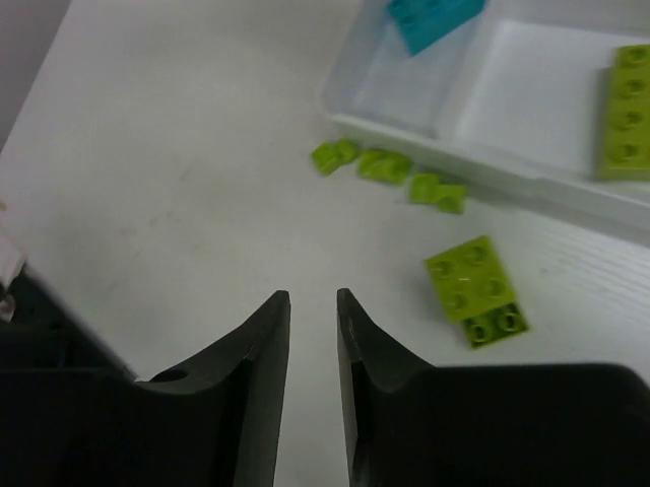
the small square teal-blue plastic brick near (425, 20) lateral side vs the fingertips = right
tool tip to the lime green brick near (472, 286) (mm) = 79
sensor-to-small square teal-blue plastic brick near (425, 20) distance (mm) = 243
